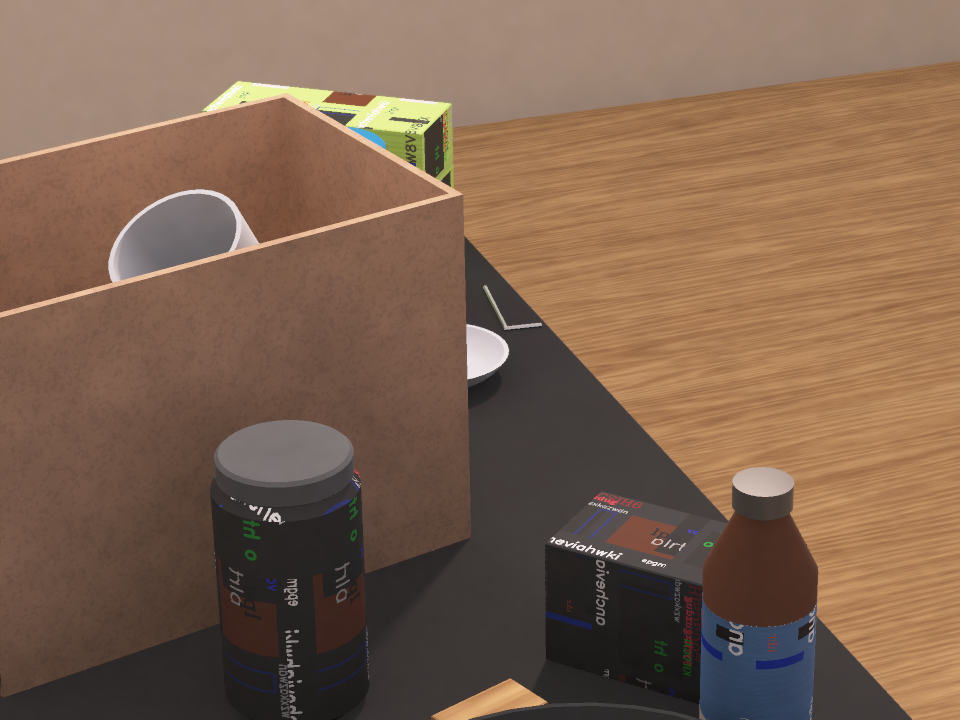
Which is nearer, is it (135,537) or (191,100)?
(135,537)

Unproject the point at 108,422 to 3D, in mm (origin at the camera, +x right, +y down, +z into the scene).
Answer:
(-196, 33, 1374)

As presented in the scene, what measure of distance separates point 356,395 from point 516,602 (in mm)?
150

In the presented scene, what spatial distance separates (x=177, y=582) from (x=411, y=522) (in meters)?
0.15

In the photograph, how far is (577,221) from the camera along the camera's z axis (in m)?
3.81

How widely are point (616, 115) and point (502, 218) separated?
456mm

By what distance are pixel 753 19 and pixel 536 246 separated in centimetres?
74.3

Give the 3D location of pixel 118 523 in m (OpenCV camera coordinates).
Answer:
(-0.194, 0.088, 1.401)

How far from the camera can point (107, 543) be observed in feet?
4.60

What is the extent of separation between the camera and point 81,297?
4.385 feet

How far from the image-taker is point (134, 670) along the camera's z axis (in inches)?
56.01

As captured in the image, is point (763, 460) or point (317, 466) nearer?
point (317, 466)

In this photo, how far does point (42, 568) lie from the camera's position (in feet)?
4.54

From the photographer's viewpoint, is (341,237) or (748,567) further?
(341,237)

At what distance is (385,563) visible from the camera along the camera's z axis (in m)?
1.52

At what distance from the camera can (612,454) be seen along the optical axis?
1635 mm

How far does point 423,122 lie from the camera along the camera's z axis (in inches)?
74.25
